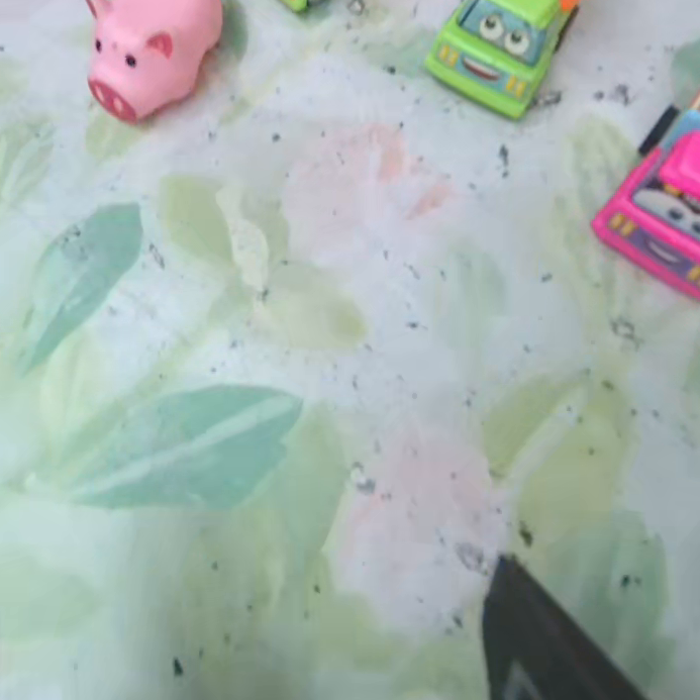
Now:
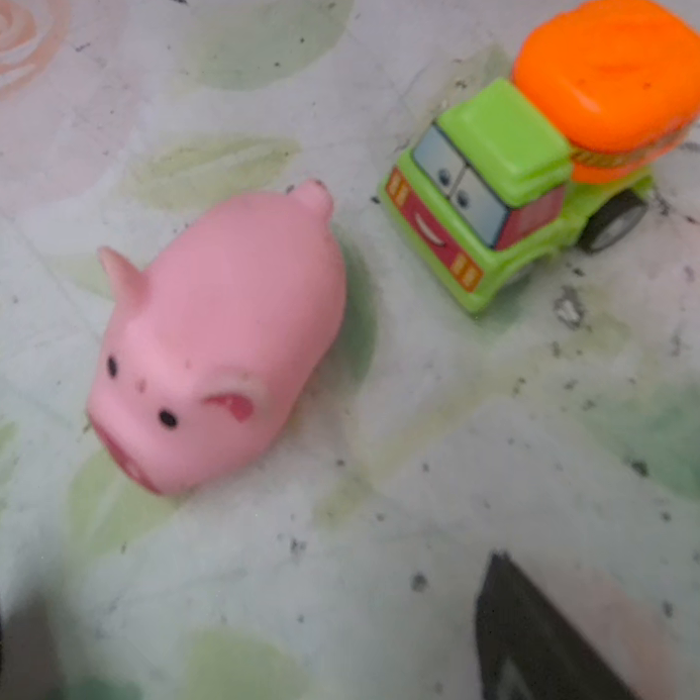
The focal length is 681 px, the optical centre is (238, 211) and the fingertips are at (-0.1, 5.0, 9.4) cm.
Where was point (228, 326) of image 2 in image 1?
[156, 11]
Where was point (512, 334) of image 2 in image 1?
[325, 23]
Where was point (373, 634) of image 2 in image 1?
[254, 162]
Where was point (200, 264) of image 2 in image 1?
out of view
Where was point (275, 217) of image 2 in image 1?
out of view
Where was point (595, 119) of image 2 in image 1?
out of view
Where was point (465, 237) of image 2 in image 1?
out of view
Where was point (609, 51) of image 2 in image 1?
out of view
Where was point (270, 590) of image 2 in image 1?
[199, 155]
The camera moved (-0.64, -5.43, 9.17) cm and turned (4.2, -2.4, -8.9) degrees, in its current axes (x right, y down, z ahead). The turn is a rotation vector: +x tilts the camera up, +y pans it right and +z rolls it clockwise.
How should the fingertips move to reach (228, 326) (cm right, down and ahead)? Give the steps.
Same point in image 1: (156, 11)
Lens distortion: small, but non-square pixels can throw off triangulation
Estimated depth ≈ 9.6 cm
Right of the camera = (x - centre x) · depth / focal length = (228 - 238) · 9.6 / 681 = -0.1 cm
Down from the camera = (y - centre y) · depth / focal length = (326 - 211) · 9.6 / 681 = 1.6 cm
From the fingertips = (right, down, depth) - fingertips = (-0.1, 1.6, 9.6) - (-0.1, 5.0, 9.4) = (0.0, -3.4, 0.2) cm
If I closed now, would that point be between the fingertips? no
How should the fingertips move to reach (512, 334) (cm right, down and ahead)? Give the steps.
Same point in image 1: (325, 23)
Lens distortion: small, but non-square pixels can throw off triangulation
Estimated depth ≈ 12.1 cm
Right of the camera ≈ 4.9 cm
Down from the camera ≈ 2.0 cm
From the fingertips = (right, down, depth) - fingertips = (4.9, 2.0, 12.1) - (-0.1, 5.0, 9.4) = (5.0, -3.0, 2.7) cm
If I closed now, would that point be between the fingertips? no
